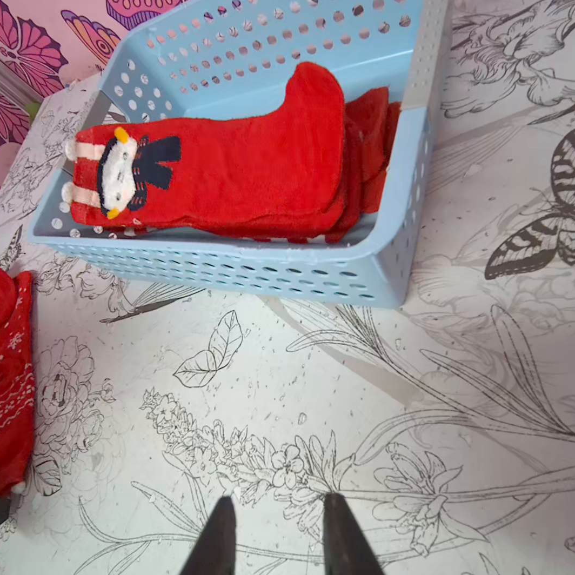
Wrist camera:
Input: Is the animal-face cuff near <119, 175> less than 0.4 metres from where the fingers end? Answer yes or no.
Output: yes
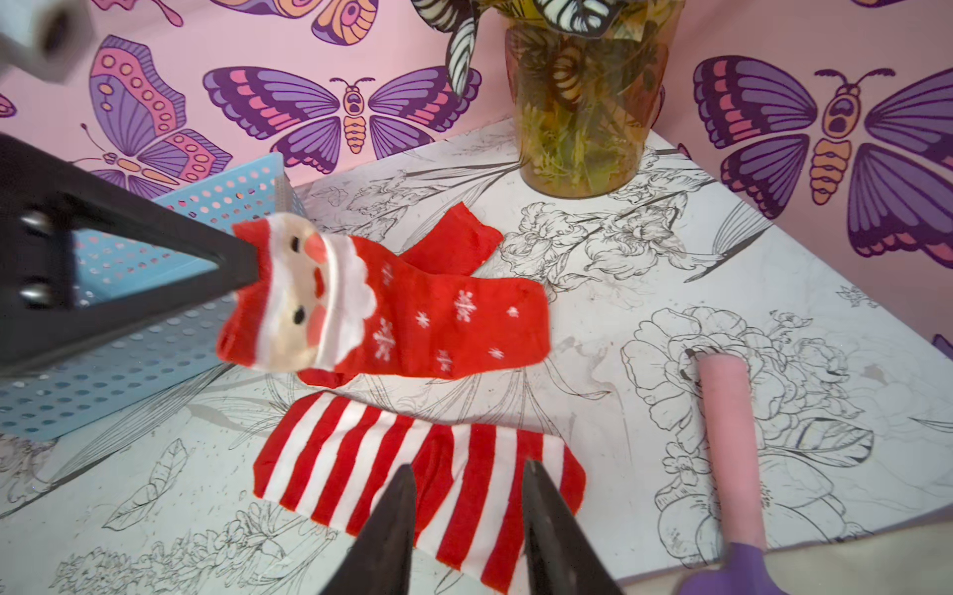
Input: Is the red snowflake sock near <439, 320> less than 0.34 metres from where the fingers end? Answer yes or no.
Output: yes
